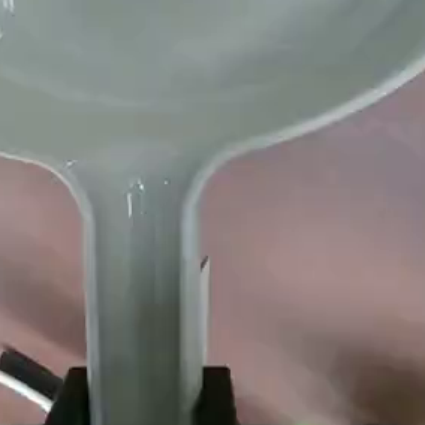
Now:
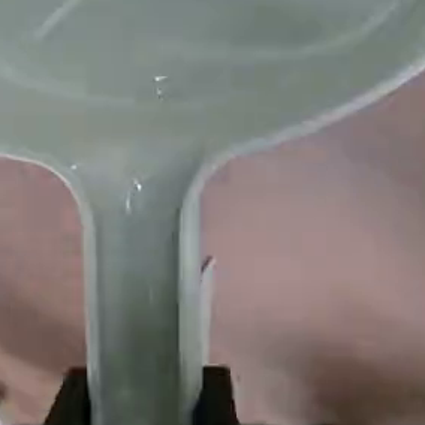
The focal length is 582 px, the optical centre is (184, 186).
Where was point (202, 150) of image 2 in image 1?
moved
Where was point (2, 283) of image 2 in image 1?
[52, 287]
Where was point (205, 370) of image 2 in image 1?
on the gripper
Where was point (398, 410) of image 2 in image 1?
out of view
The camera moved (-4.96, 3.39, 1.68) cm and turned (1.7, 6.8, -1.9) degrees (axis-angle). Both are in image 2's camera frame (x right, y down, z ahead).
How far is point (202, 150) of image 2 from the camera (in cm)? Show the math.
Match in image 1: it moved, so can't triangulate
Depth: about 16.0 cm
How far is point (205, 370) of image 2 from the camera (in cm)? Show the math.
Match in image 1: it moves with the camera, so can't triangulate
Depth: about 14.1 cm
